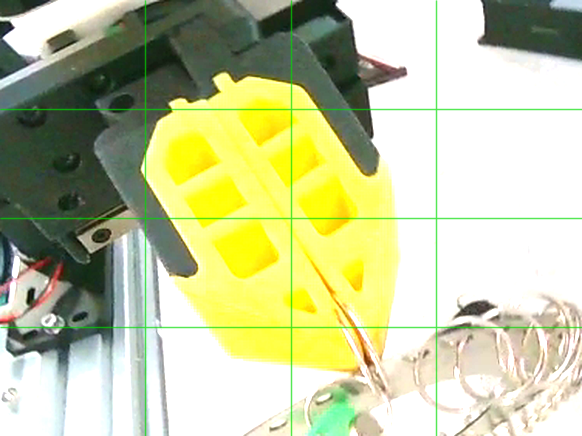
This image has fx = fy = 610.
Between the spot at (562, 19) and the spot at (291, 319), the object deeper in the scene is the spot at (562, 19).
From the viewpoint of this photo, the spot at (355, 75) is 182 mm away.
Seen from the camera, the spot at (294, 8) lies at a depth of 165 mm.
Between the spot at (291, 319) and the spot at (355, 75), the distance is 91 mm.
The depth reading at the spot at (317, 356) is 120 mm.
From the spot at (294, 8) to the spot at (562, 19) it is 338 mm.
